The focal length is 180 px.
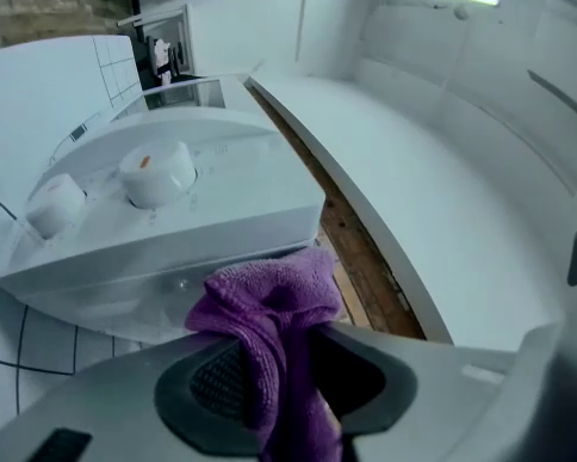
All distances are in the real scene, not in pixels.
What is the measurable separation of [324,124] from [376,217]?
0.748m

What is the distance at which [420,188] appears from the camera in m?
0.748

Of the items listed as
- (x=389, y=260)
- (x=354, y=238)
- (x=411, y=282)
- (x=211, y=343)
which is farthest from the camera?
(x=354, y=238)

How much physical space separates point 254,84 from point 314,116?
131.9cm

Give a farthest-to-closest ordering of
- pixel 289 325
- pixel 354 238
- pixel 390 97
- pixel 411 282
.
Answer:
pixel 390 97, pixel 354 238, pixel 411 282, pixel 289 325

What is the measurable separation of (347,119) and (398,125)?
1.807 feet

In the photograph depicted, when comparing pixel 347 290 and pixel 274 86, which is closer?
pixel 347 290

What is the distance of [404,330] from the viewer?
1.632ft

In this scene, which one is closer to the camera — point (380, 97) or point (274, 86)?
point (274, 86)

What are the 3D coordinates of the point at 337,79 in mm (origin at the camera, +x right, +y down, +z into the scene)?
(789, -2334, 2275)

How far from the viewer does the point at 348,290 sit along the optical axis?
1.853 ft

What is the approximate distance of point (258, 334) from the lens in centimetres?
7.7

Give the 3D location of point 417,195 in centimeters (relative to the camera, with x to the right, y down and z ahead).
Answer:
(57.8, -15.9, 71.0)

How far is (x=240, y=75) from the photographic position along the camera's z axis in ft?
6.220

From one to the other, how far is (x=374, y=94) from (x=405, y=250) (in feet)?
8.432

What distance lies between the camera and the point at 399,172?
799mm

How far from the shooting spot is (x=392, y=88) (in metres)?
1.748

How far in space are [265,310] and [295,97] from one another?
1760mm

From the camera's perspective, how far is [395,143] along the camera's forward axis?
1.021m

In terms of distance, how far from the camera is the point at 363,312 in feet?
1.727

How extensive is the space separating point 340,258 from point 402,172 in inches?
22.56

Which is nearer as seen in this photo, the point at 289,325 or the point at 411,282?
the point at 289,325

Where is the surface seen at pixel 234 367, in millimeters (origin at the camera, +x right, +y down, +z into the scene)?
(-24, 63, 69)
